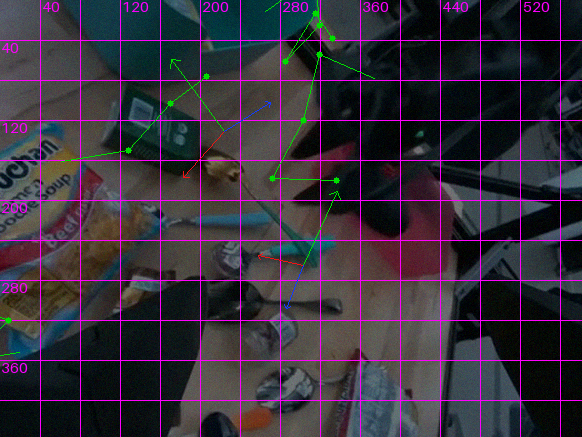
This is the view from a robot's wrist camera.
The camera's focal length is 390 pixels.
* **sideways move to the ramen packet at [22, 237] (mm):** left: 195
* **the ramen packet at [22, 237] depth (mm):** 250
